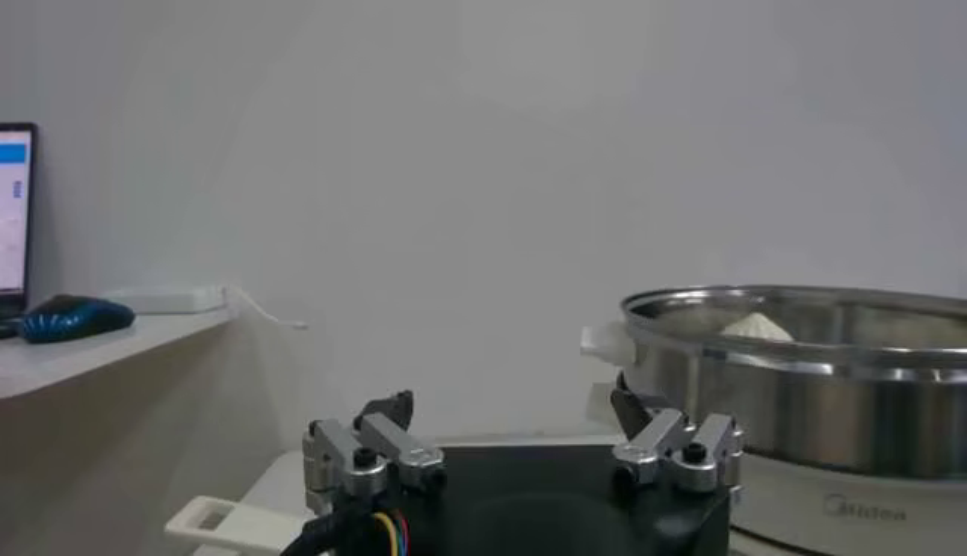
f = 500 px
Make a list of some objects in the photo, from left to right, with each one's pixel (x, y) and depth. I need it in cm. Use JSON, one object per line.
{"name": "laptop", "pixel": [26, 159], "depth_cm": 61.9}
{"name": "blue computer mouse", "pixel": [64, 318], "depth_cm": 43.9}
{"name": "white router box", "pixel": [207, 298], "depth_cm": 59.3}
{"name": "white plastic handle", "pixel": [245, 529], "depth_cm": 36.2}
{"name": "white plastic handle", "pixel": [609, 342], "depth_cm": 40.3}
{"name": "silver steamer pot", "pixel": [874, 383], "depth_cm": 26.8}

